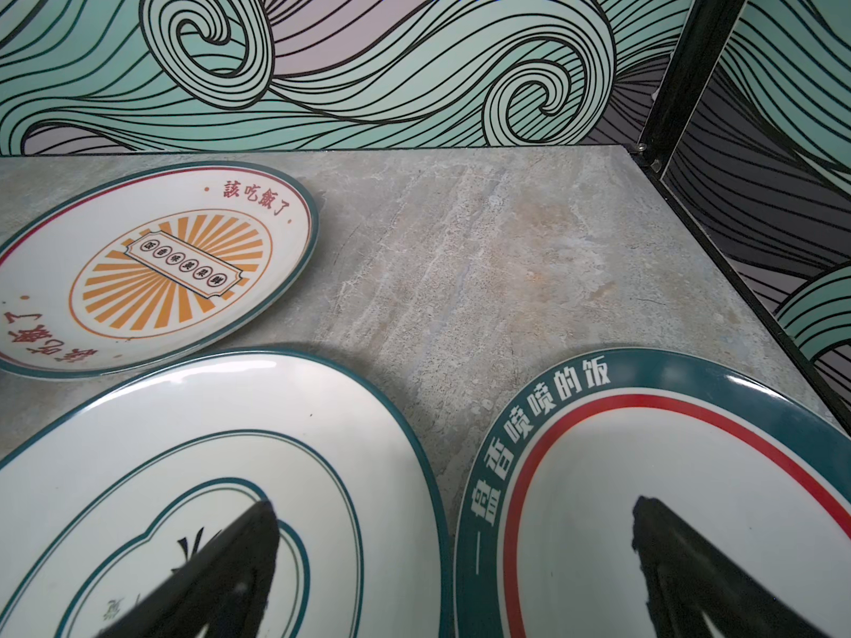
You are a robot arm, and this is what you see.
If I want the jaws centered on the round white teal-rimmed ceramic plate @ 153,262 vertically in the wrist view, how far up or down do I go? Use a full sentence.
In the end effector frame, the vertical misalignment between the approach axis and the round white teal-rimmed ceramic plate @ 153,262 is 0.2 inches up.
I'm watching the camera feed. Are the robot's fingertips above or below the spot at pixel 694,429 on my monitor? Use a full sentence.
The robot's fingertips appear below the spot at pixel 694,429 in the image.
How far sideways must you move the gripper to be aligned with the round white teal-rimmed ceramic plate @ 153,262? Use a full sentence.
Lining my fingers up with the round white teal-rimmed ceramic plate @ 153,262 takes a sideways move of 8.5 inches left.
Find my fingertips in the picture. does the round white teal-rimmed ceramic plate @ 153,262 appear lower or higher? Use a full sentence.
In the picture, the round white teal-rimmed ceramic plate @ 153,262 appears higher than the fingertips.
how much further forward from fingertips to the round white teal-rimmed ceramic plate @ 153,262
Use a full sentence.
Only counting the approach direction, the round white teal-rimmed ceramic plate @ 153,262 is forward of the fingertip plane by 7.2 inches.
